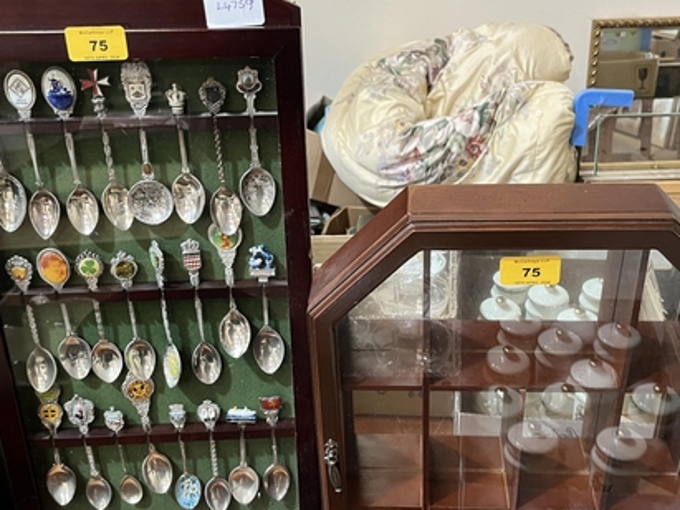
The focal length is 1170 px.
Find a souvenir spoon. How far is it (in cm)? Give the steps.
Position in the image: (40, 196)
Opposite edges: (15, 70), (48, 237)
Size in the image = √((48 - 15)² + (237 - 70)²) = 170 px
True size ≈ 12.8 cm
Distance = focal length × true size / size in the image = 1170 × 12.8 / 170 = 88.1 cm
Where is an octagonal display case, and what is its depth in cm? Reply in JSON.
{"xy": [525, 399], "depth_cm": 89.6}
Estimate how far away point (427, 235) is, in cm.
80.0
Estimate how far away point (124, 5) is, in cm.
81.8
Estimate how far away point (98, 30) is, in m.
0.821
